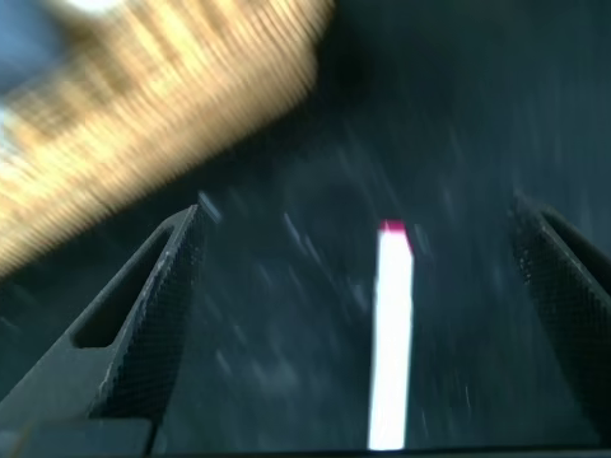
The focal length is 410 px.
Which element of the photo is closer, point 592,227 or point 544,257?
point 544,257

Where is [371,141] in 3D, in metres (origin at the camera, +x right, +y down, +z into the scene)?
(0.035, -0.046, 0.214)

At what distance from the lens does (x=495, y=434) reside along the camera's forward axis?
0.708 ft

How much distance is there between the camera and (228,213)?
0.213 m

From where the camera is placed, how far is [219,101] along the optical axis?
18.8 centimetres

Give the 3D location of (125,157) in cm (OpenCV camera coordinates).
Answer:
(-8.8, -3.5, 20.5)

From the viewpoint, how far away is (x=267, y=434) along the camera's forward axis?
0.701ft

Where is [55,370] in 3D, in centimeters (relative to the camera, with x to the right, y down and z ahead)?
(-4.3, 2.5, 7.3)

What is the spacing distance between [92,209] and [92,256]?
0.078 ft

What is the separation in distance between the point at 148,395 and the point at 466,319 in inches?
7.01

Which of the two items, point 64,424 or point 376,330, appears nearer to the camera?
point 64,424

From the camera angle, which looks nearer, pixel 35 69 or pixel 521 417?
pixel 35 69

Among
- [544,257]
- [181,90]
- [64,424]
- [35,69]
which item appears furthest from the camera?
[181,90]

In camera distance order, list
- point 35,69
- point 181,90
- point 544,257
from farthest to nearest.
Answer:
point 181,90 → point 35,69 → point 544,257

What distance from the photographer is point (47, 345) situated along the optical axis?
0.695ft

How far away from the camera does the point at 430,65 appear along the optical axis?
8.46 inches

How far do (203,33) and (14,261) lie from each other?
0.485 ft

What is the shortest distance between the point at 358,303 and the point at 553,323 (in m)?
0.125

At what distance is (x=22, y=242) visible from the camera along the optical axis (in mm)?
207

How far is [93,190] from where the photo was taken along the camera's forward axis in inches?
8.09

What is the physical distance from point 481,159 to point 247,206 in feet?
0.415

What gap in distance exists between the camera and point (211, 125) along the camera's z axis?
0.202 metres

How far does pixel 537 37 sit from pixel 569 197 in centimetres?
8.9
